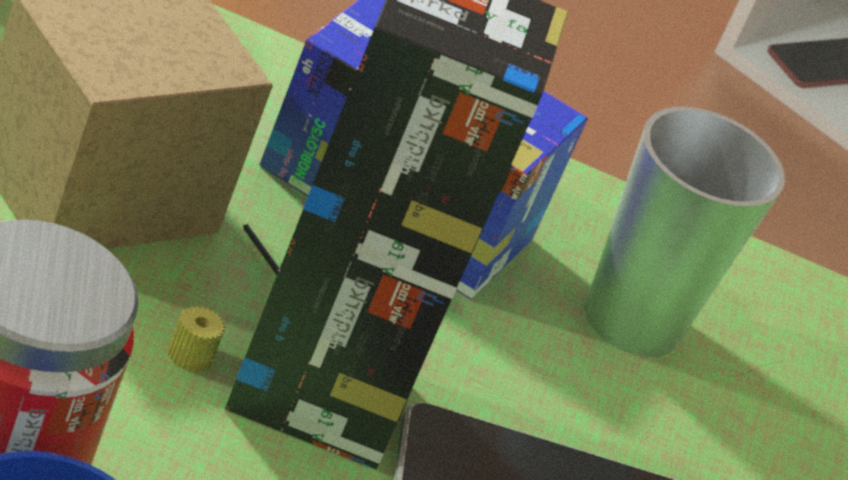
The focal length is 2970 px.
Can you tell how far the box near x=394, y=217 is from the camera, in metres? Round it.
1.2 m
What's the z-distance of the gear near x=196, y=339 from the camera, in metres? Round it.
1.3 m
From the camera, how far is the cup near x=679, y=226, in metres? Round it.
1.4 m
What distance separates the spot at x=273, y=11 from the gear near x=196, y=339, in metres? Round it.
1.9 m
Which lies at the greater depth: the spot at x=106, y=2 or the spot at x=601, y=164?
The spot at x=601, y=164
